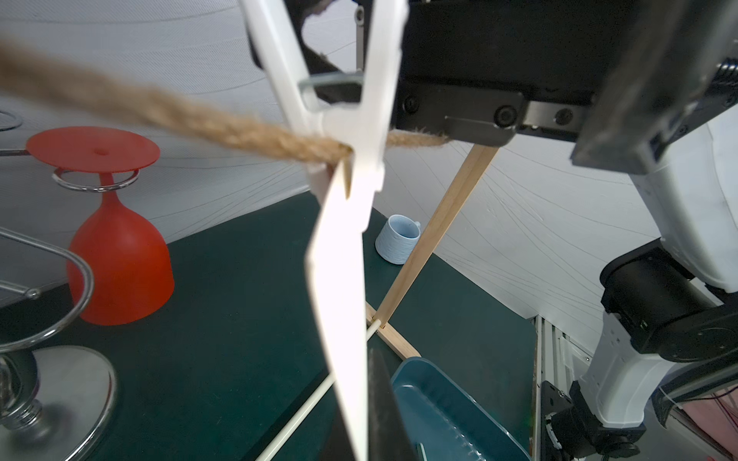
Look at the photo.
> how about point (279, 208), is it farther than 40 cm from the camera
Yes
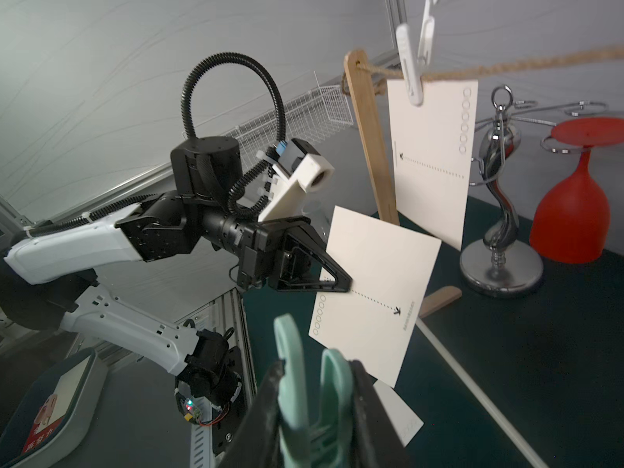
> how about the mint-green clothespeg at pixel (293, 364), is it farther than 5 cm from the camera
Yes
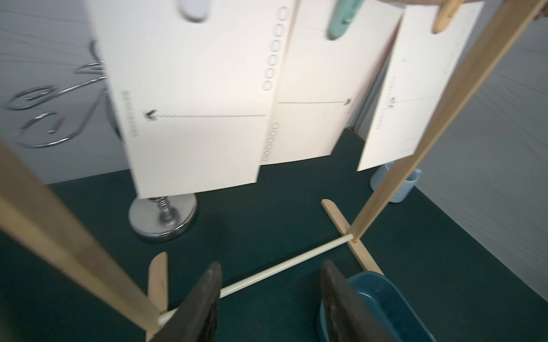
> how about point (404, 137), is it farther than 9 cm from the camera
Yes
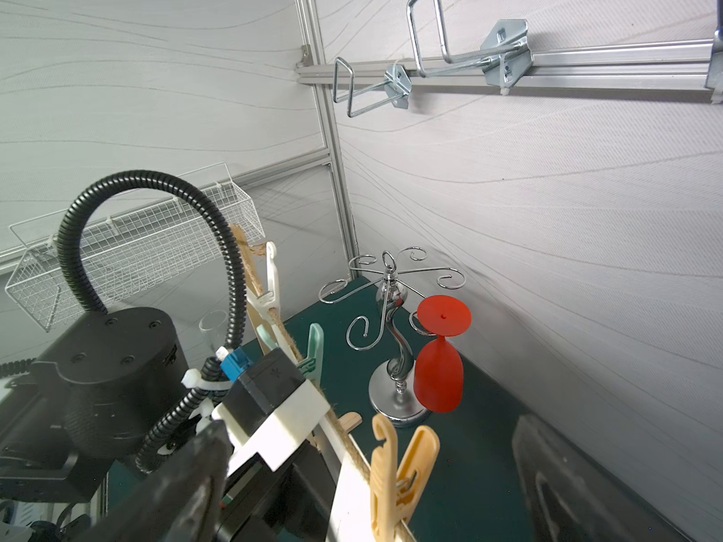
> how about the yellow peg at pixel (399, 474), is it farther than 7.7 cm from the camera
Yes
